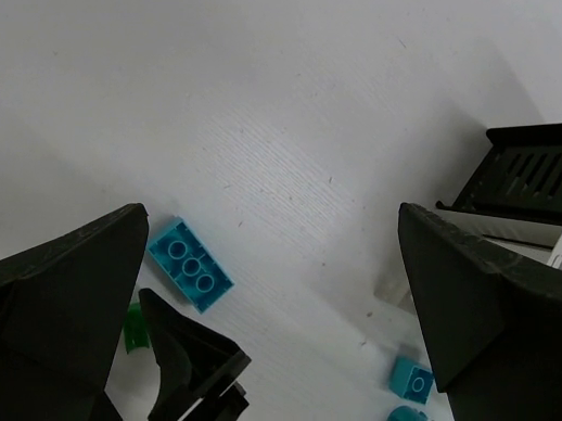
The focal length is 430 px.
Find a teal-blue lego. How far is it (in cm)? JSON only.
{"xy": [178, 252], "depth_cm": 29.8}
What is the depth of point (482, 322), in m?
0.087
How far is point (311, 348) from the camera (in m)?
0.361
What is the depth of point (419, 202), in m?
0.406
